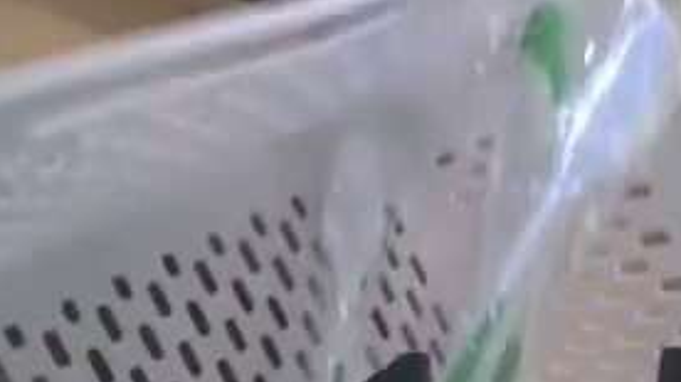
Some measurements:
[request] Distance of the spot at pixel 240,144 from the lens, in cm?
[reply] 18.1 cm.
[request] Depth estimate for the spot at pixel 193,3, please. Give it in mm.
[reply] 190 mm.
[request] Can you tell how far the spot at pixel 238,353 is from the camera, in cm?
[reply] 18.1 cm.
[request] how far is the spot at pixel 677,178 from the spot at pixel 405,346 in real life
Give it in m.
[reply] 0.086 m.
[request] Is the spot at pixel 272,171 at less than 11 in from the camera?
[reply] Yes.
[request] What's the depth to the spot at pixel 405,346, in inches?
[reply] 7.8 in.
